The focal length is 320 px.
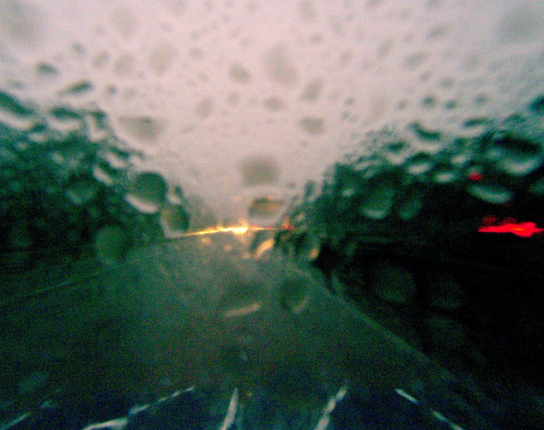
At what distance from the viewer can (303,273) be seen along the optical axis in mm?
10756

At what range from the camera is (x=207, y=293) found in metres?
8.01

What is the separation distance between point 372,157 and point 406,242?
67.0 metres

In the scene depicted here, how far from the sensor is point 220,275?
10.8 metres

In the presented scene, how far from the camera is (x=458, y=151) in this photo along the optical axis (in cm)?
6944

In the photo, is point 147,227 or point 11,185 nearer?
point 11,185

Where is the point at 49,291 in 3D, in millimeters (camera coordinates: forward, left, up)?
(8412, 6482, -2219)

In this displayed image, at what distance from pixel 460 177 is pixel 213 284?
142 feet

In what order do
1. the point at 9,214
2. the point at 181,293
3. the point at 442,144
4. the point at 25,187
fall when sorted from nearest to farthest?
the point at 181,293 < the point at 9,214 < the point at 25,187 < the point at 442,144

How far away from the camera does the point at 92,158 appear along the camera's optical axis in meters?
50.2

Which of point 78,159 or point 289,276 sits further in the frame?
point 78,159

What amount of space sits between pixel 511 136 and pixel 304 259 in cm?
4757

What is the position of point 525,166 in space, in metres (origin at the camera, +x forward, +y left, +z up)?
(47.75, -34.17, 6.53)

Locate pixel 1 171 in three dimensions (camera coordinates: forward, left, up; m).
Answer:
(41.56, 38.80, 6.16)

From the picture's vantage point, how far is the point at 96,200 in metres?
45.1

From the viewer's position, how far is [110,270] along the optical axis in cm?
1265

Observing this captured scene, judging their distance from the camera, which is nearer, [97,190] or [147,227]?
[97,190]

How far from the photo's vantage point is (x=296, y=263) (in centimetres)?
1367

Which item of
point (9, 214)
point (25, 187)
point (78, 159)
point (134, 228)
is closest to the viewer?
point (9, 214)

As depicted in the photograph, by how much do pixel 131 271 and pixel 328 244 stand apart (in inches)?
326

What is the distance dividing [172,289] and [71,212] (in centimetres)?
4041

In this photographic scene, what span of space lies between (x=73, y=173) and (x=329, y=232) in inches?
2164

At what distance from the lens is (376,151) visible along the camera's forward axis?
243 feet
